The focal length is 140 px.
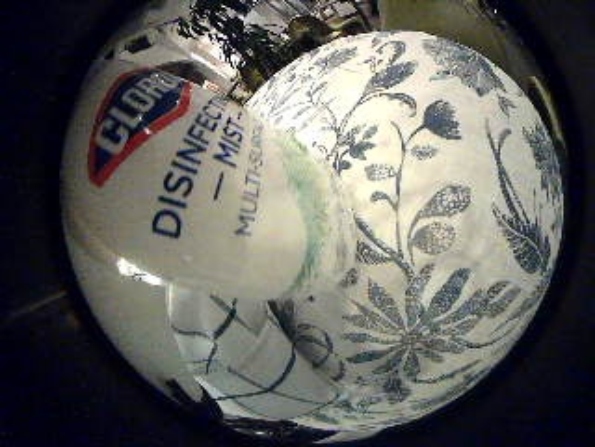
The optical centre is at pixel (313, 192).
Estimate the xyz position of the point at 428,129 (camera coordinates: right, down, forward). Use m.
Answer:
(0.083, -0.043, 0.080)

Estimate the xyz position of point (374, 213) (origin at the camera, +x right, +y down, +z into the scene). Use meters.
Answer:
(0.040, 0.017, 0.091)

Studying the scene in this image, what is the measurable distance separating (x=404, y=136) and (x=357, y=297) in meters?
0.120

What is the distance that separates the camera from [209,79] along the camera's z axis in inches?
98.90

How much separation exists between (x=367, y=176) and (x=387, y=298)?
0.284ft

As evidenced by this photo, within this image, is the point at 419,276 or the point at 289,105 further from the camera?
the point at 289,105

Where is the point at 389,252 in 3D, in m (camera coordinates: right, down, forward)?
(0.047, 0.041, 0.078)

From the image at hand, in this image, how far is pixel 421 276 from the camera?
0.202 feet

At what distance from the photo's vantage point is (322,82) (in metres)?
0.172

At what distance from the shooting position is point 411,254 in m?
0.069

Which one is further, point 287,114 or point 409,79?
point 287,114

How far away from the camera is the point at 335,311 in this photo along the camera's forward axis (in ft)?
0.273

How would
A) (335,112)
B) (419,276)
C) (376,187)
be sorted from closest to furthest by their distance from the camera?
(419,276), (376,187), (335,112)

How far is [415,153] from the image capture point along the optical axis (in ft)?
0.274

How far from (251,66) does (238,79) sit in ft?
6.971

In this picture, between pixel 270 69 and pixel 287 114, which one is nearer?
pixel 287 114

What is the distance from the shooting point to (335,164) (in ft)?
0.399

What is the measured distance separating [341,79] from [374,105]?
7.8 cm

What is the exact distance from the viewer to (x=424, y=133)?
0.268ft

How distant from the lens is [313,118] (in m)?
0.160

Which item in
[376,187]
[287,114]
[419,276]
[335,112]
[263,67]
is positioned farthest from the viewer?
[263,67]

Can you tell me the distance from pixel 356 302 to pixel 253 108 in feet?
1.425

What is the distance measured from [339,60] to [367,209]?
0.739 ft
